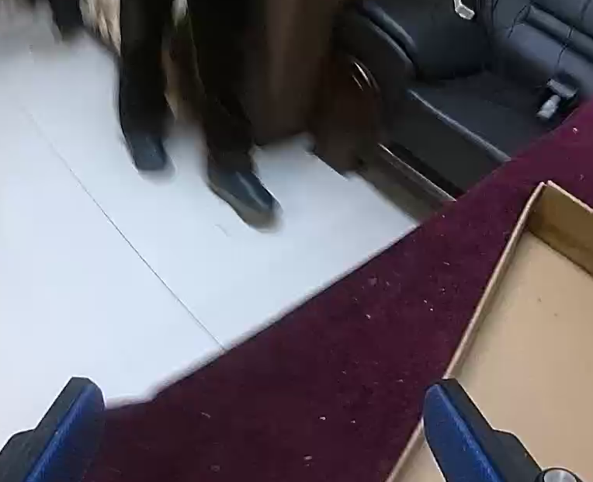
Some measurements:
(1) From the viewpoint of this shot, is the point at column 551, row 20 under 74cm away? Write 1 for yes and 0 for no.
Solution: 0
(2) How far away does the point at column 147, row 265 sit from the point where this was shot?
Solution: 116cm
(3) Let me know whether the point at column 459, row 296 is farther from the camera than 20cm. Write 1 for yes and 0 for no.
Solution: 1
(4) Find the depth of the point at column 55, row 57.
Solution: 193cm
(5) What's the 3D distance the point at column 274, row 387 to the point at column 147, row 265?
Solution: 101cm
(6) Which is farther from the spot the photo was taken from, the point at column 274, row 387 or the point at column 380, row 111?
Solution: the point at column 380, row 111
(7) Distance of the point at column 80, row 161 from the lens?
Solution: 142cm
